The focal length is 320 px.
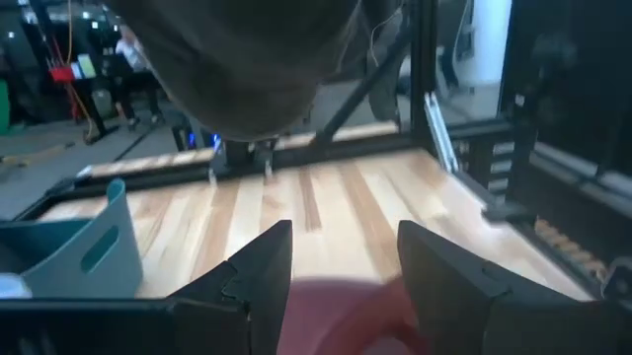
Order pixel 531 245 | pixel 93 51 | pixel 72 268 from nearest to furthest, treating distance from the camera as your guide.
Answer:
pixel 72 268 < pixel 531 245 < pixel 93 51

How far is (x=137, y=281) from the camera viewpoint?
0.368 meters

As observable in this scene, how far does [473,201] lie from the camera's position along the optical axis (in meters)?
0.455

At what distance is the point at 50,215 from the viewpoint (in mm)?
570

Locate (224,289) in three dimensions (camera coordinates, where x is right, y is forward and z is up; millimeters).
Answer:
(-18, 61, -21)

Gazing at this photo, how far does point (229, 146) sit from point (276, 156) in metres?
0.095

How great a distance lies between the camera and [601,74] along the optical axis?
184.6 cm

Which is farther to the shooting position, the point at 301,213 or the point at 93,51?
the point at 93,51

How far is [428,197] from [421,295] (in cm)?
41.6

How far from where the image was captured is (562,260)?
0.334 metres

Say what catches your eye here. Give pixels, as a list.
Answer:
- dark hat (247, 59)

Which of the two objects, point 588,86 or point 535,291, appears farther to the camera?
point 588,86

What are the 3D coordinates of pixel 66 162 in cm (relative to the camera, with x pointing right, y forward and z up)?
(-273.4, 343.8, 20.1)

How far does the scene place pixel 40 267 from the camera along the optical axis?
0.778 feet

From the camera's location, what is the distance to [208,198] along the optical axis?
0.562 m

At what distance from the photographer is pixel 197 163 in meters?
0.681

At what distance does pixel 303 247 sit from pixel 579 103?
2.413m

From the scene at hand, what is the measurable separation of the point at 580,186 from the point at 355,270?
7.174ft
